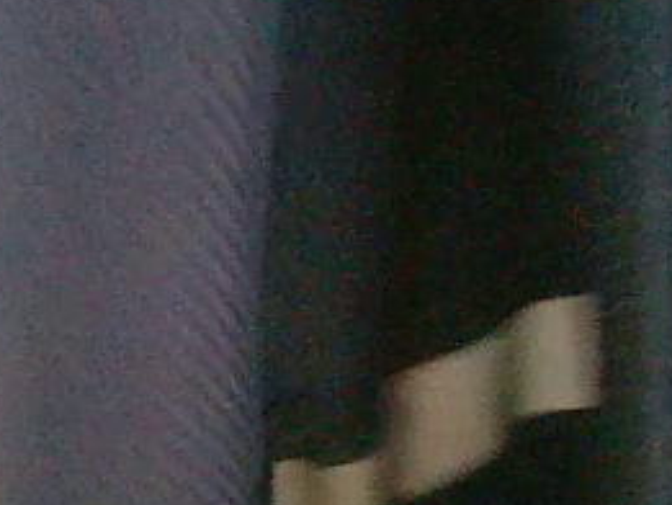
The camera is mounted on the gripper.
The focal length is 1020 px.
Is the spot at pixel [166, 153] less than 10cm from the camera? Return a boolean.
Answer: True
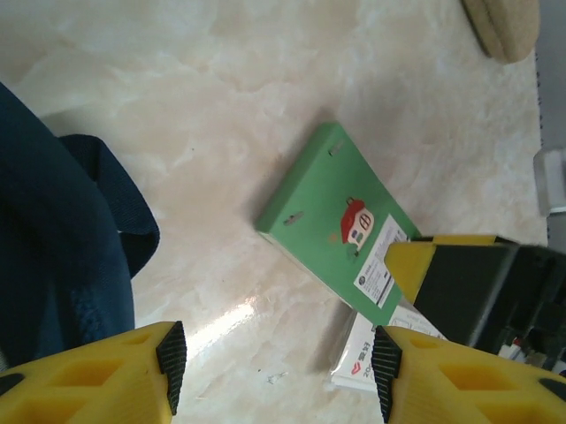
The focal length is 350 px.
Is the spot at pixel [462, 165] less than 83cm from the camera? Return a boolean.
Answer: True
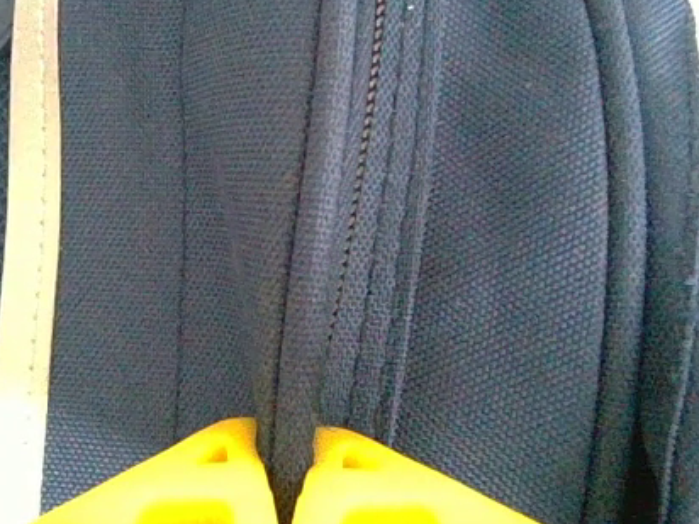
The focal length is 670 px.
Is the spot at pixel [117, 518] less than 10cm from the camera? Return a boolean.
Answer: True
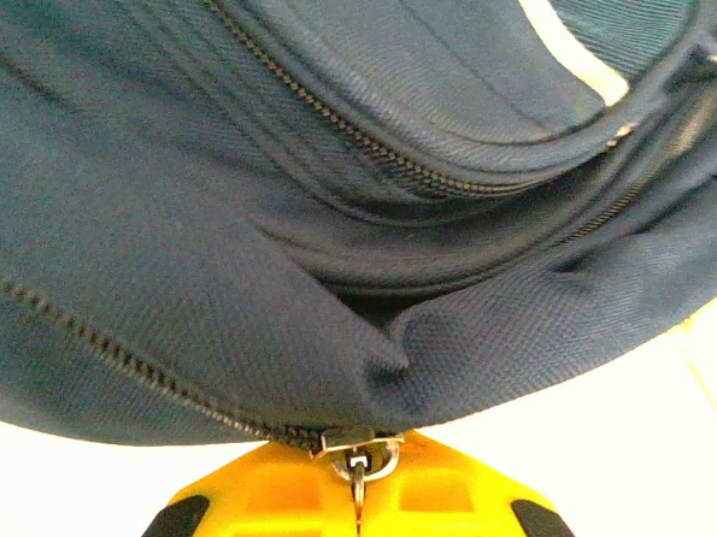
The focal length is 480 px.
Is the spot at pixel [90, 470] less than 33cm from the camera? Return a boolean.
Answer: True
